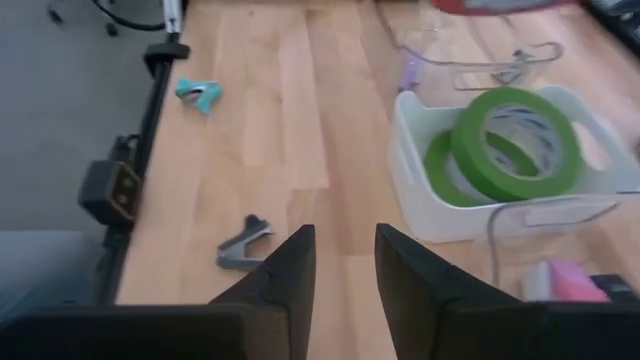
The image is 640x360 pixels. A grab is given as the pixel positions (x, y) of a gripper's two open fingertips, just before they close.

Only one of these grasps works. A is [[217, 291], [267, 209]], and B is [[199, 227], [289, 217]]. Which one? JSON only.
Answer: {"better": "A", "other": "slips"}

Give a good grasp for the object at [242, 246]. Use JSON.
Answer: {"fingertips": [[217, 235], [274, 260]]}

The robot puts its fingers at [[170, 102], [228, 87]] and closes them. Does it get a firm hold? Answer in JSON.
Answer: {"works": true}

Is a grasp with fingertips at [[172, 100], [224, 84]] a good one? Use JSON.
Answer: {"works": true}

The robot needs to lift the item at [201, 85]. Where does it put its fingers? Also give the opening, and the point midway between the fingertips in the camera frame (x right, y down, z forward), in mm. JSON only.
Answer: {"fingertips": [[169, 101], [229, 87]], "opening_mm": 77, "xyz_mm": [-151, -114, 417]}

